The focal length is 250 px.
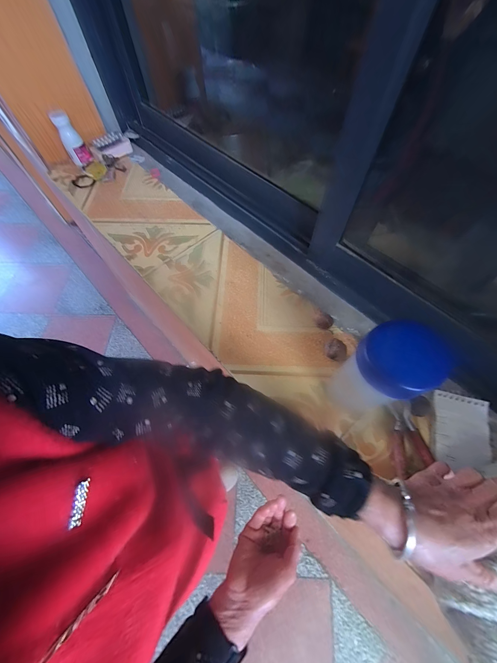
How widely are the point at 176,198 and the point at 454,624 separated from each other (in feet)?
2.831

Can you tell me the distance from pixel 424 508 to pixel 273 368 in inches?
9.93

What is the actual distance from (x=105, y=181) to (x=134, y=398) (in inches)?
28.48

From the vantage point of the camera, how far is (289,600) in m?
1.114

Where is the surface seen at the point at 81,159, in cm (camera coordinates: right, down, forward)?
(-48.6, -50.2, 73.2)

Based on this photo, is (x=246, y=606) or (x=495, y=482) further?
(x=246, y=606)

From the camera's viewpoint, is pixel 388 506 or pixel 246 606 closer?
pixel 388 506

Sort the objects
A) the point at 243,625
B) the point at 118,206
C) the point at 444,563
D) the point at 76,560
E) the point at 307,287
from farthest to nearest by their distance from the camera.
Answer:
1. the point at 118,206
2. the point at 307,287
3. the point at 243,625
4. the point at 444,563
5. the point at 76,560

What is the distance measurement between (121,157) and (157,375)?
32.21 inches

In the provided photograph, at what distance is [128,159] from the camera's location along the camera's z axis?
0.750m

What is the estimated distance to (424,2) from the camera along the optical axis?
20.9 centimetres

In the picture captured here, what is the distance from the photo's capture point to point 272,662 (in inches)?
40.67

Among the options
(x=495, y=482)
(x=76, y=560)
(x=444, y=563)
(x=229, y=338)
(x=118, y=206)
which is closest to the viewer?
(x=76, y=560)

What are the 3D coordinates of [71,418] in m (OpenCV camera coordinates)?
(-0.122, 0.060, 0.173)

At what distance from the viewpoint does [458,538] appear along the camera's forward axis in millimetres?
230

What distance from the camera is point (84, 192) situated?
0.697m

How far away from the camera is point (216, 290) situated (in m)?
0.508

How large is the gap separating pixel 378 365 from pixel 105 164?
87.9 cm

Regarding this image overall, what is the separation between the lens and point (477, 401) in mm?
390

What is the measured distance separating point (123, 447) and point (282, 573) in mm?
284

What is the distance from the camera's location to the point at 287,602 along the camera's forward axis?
110.9cm

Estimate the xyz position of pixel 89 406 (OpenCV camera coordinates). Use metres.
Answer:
(-0.115, 0.054, 0.181)

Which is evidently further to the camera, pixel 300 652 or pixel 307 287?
pixel 300 652
